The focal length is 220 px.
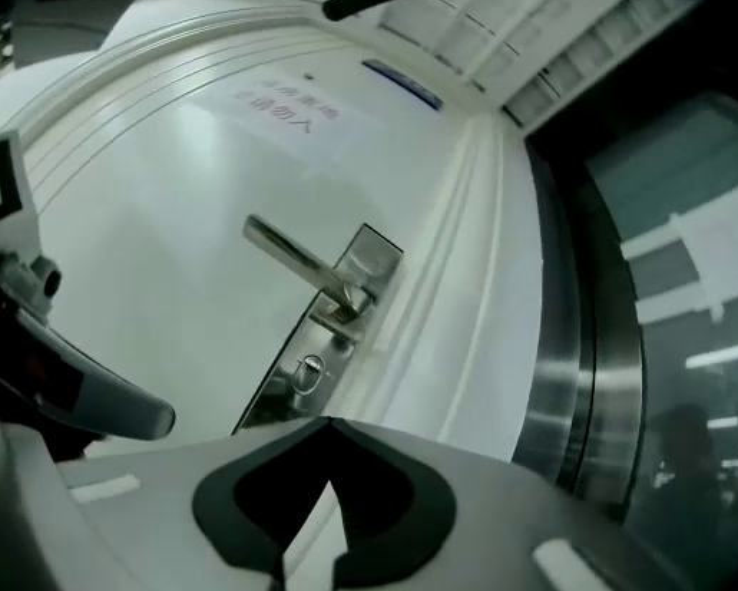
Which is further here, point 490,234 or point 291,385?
point 490,234

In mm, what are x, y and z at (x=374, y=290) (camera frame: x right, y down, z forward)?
(7, -6, 264)

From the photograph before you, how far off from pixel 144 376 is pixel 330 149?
398 mm

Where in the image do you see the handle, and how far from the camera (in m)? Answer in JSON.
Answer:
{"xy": [300, 258], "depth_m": 0.175}

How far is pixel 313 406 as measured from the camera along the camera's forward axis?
0.635 ft

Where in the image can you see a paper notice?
(291, 101)

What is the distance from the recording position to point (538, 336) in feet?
1.215

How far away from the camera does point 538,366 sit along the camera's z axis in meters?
0.346

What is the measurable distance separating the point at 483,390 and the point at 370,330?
0.168 m

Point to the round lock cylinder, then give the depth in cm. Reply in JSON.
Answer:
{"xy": [308, 372], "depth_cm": 20.2}

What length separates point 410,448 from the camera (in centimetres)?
7.8

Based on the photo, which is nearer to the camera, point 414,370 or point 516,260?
point 414,370

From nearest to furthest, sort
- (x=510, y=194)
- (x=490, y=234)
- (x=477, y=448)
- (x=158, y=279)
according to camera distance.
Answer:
(x=158, y=279)
(x=477, y=448)
(x=490, y=234)
(x=510, y=194)

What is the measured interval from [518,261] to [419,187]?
0.233 m

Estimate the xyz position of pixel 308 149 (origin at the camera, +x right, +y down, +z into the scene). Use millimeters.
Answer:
(-88, -230, 298)

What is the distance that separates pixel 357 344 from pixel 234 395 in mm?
139

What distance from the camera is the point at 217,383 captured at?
17.1 centimetres

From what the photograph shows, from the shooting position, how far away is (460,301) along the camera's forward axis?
273 mm

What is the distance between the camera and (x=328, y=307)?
22.8cm

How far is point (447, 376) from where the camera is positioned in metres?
0.228
